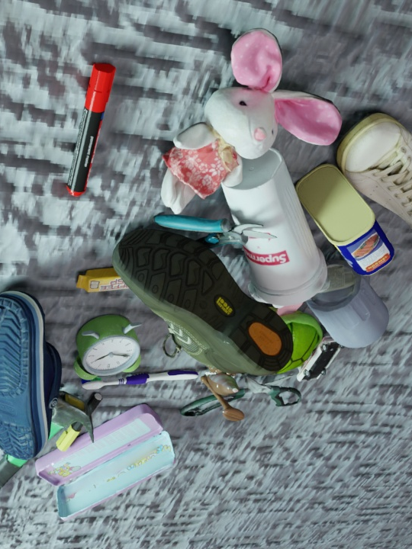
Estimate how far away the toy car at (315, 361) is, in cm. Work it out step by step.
Edges: (332, 339), (298, 381)
Actual size across the view ≈ 8.4 cm
Size in pixels = √((332 − 298)² + (381 − 339)²) = 54 px
Focal length ≈ 700 px
Depth = focal length × actual size / size in pixels = 700 × 8.4 / 54 = 108.9 cm
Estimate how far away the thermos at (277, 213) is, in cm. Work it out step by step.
Edges: (247, 159), (298, 304)
Actual size across the view ≈ 18.5 cm
Size in pixels = √((298 − 247)² + (304 − 159)²) = 154 px
Depth = focal length × actual size / size in pixels = 700 × 18.5 / 154 = 84.1 cm
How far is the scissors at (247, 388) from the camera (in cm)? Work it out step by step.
Edges: (180, 409), (301, 395)
Actual size across the view ≈ 19.7 cm
Size in pixels = √((301 − 180)² + (409 − 395)²) = 122 px
Depth = focal length × actual size / size in pixels = 700 × 19.7 / 122 = 113.0 cm
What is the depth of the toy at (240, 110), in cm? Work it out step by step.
Edges: (161, 195), (340, 113)
Actual size across the view ≈ 20.2 cm
Size in pixels = √((340 − 161)² + (195 − 113)²) = 197 px
Depth = focal length × actual size / size in pixels = 700 × 20.2 / 197 = 71.8 cm
